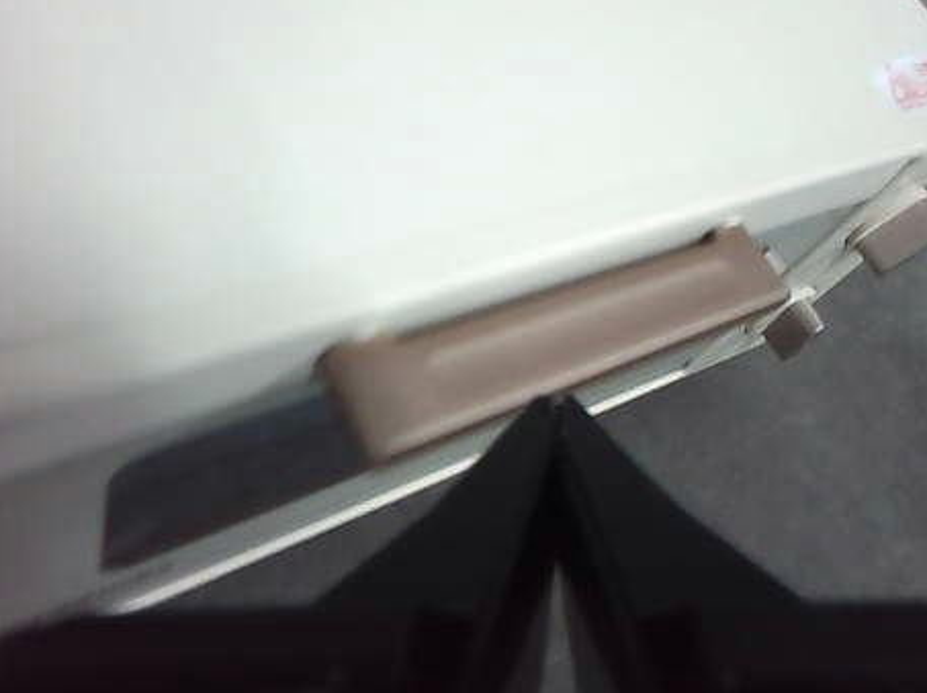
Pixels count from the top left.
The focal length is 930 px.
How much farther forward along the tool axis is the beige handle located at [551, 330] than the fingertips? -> about 4.0 in
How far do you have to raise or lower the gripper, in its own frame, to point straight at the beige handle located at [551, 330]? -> 1.2 in down
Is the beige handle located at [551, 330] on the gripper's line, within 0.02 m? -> no
